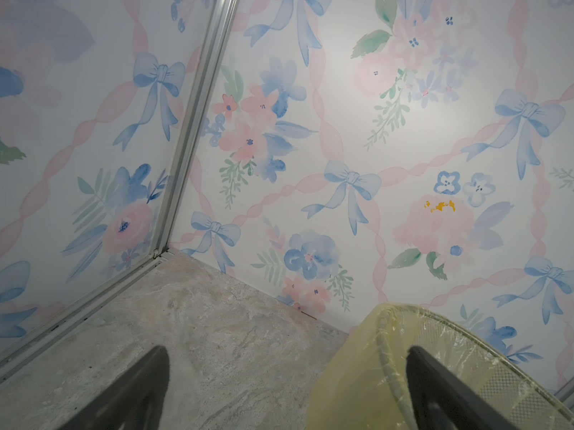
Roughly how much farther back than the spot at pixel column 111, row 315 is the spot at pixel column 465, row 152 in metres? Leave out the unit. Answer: 0.114
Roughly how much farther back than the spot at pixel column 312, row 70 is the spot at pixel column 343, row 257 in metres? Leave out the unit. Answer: 0.107
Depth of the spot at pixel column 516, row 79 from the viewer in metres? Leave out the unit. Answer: 0.505
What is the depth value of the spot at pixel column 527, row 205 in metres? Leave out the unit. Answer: 0.555
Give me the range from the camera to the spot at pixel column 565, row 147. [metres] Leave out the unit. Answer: 0.516
